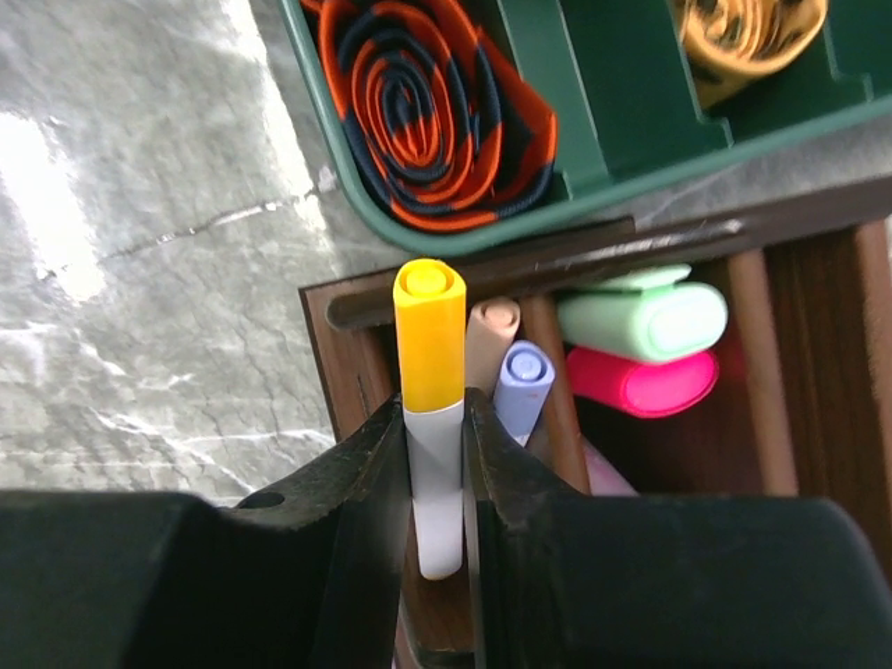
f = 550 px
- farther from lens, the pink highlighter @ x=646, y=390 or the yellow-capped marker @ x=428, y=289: pink highlighter
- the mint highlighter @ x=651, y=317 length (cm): 4
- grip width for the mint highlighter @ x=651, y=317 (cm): 2
